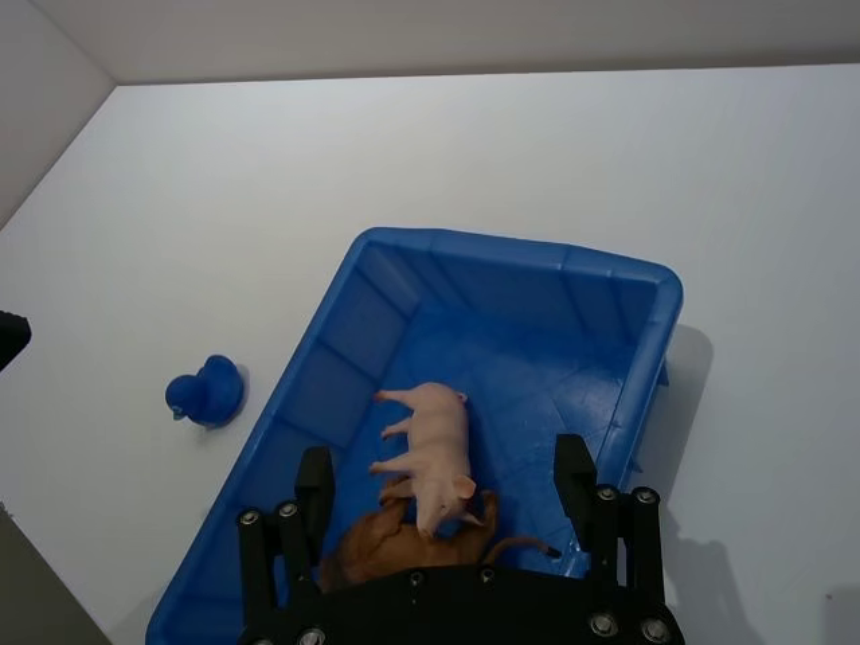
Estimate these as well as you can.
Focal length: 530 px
true width of the small blue duck (meters): 0.052
the small blue duck distance from lens (meters): 0.369
